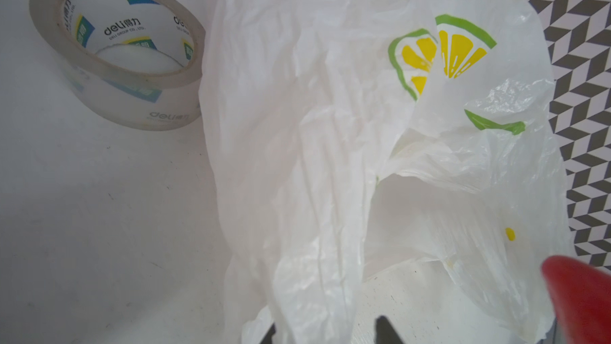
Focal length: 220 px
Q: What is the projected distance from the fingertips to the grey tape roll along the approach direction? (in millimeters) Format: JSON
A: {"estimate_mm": 153}
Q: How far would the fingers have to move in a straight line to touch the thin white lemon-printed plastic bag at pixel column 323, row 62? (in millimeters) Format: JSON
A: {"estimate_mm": 99}
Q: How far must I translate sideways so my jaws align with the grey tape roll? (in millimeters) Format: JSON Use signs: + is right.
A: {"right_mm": -175}
